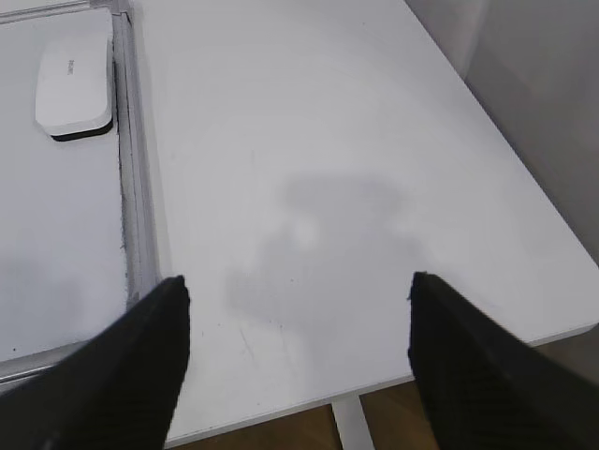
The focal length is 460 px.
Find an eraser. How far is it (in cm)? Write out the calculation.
Position in the image: (72, 83)
Opposite edges: (36, 84), (112, 84)
Apparent size = 112 - 36 = 76 px
Physical size ≈ 6.6 cm
Distance from the camera = focal length · physical size / apparent size = 460 · 6.6 / 76 = 39.9 cm
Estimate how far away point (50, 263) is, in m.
0.341
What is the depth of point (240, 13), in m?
0.544
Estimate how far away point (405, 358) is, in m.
0.304
